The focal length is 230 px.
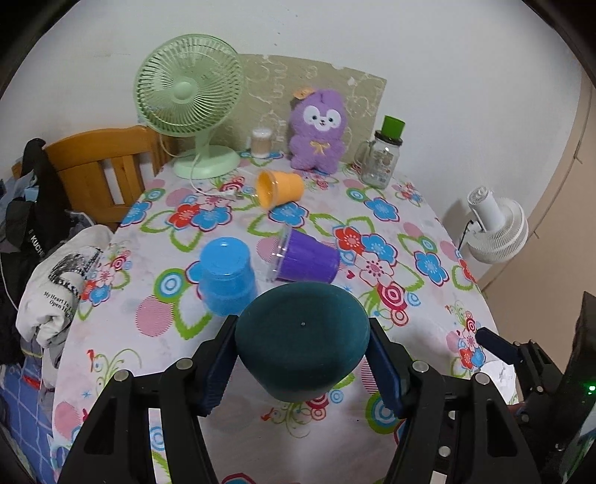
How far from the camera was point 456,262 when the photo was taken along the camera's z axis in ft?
1.343

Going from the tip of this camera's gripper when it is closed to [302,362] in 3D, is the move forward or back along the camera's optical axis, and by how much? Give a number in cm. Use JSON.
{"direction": "back", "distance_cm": 5.1}

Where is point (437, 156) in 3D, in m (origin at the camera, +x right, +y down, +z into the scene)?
(0.468, -0.352, 0.622)

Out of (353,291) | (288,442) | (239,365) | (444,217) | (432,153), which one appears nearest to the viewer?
(288,442)

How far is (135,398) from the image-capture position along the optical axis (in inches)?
2.15

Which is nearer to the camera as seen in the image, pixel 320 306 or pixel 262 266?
pixel 320 306

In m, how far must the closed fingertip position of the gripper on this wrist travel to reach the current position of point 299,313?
0.038

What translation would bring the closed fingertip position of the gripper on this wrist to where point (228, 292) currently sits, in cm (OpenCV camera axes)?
(-7.4, -0.1, 10.0)

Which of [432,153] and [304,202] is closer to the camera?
[304,202]

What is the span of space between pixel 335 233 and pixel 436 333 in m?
0.241

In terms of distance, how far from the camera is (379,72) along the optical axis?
16.91 inches

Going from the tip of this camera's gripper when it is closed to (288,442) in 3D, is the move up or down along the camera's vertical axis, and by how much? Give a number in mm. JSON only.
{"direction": "down", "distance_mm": 151}

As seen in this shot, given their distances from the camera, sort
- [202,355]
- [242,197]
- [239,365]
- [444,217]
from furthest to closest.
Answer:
[444,217]
[242,197]
[239,365]
[202,355]

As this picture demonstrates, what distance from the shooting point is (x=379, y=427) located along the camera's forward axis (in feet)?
0.642

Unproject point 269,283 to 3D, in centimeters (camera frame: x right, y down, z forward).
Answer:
(-4.1, 3.2, 30.9)

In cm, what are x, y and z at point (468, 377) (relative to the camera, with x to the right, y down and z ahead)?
(25.2, 17.6, 23.9)

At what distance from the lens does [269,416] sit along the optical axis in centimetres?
19.6

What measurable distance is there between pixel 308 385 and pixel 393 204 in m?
0.520

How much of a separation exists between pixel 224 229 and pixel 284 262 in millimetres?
156

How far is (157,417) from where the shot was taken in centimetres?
16.4

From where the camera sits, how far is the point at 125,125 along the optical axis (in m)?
0.446

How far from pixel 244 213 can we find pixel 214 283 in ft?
0.683

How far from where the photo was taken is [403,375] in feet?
0.227

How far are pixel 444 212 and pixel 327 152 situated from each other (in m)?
0.614

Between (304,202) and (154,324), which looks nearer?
(154,324)

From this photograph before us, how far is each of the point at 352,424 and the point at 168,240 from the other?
0.370 meters

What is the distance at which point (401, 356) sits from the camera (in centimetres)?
8.0
